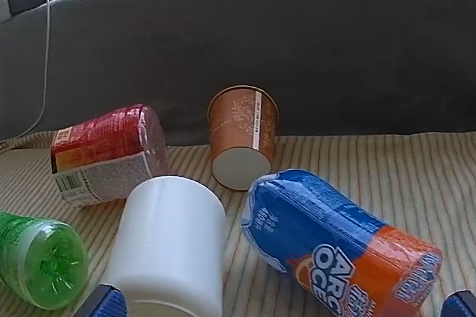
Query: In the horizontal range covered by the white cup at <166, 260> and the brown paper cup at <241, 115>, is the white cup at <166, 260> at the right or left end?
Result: left
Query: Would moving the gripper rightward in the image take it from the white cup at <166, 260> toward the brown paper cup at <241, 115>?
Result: yes
